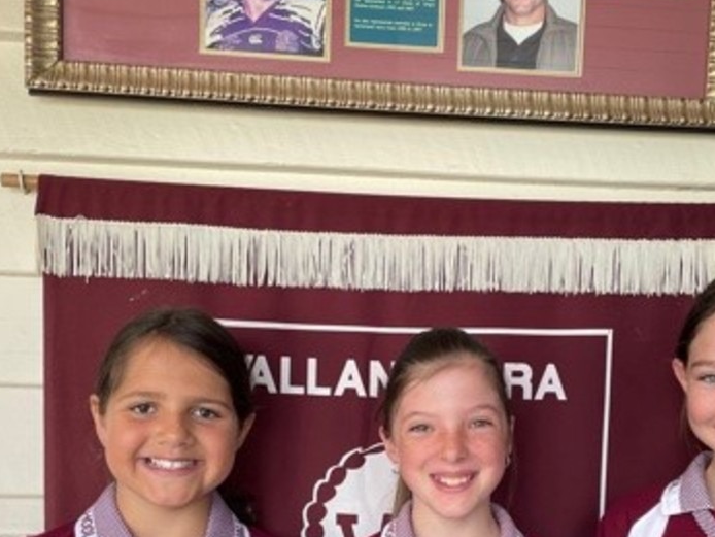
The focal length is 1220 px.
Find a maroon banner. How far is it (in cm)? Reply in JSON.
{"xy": [360, 334], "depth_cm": 152.3}
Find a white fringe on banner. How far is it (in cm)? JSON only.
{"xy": [375, 258], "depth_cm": 151.2}
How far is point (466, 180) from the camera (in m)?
1.541
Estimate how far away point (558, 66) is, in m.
1.512
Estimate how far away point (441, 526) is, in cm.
136.1
